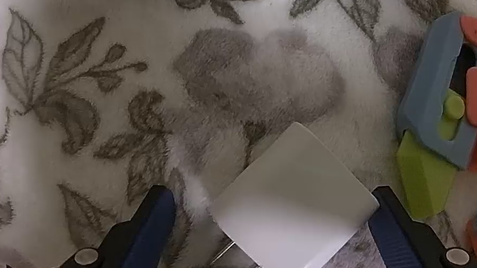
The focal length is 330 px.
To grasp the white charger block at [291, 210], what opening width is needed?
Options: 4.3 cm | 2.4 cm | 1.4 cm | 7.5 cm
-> 4.3 cm
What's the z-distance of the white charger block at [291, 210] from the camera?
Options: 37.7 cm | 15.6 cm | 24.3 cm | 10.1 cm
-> 10.1 cm
